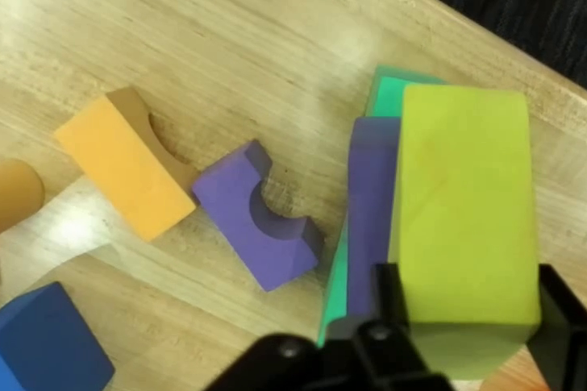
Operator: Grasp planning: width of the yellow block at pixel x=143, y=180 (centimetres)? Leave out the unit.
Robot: 4.1
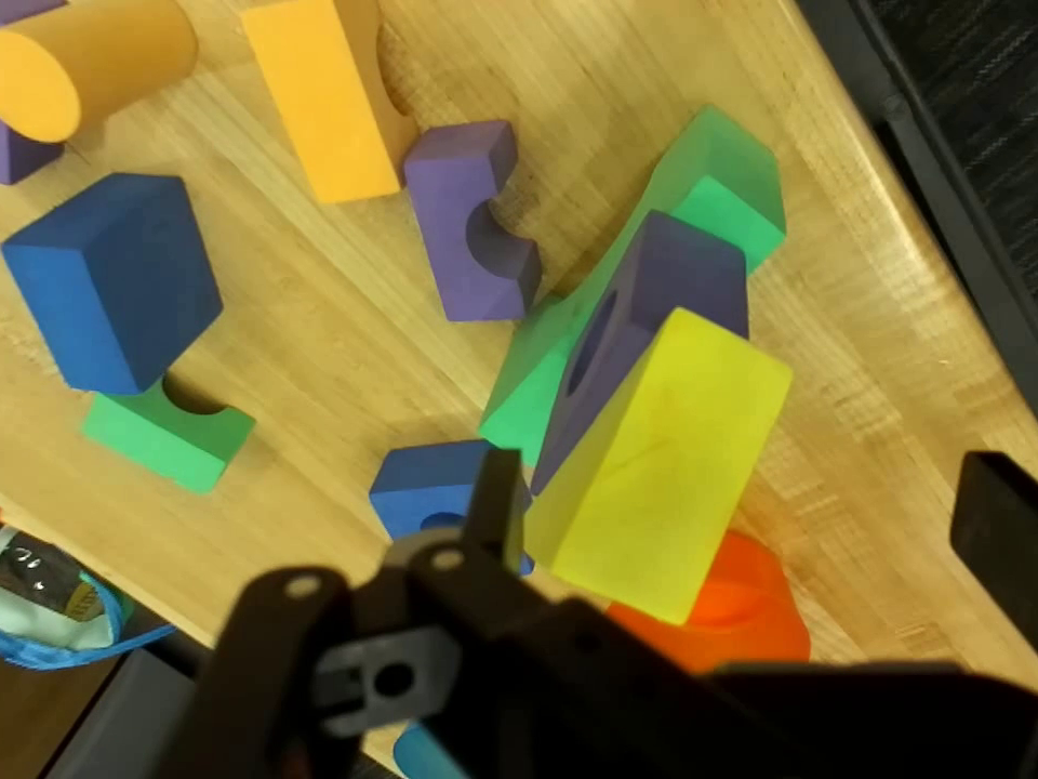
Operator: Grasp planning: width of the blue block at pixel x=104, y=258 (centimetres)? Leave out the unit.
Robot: 8.1
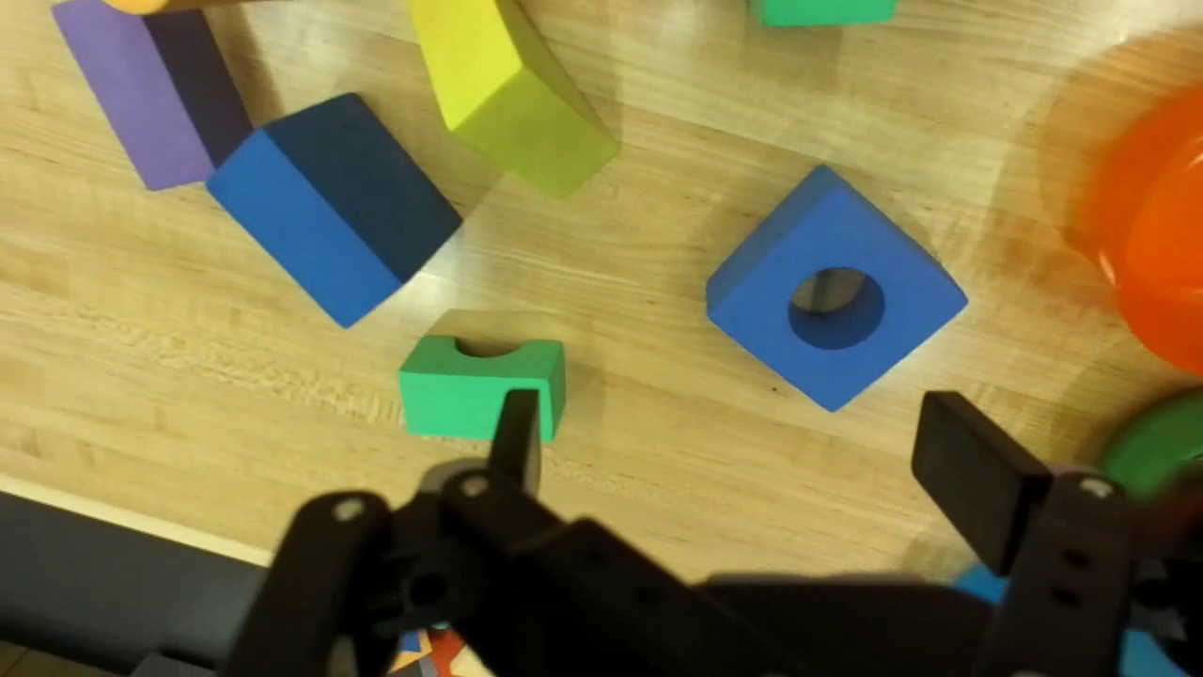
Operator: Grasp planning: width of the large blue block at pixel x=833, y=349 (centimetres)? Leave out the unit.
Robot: 8.3
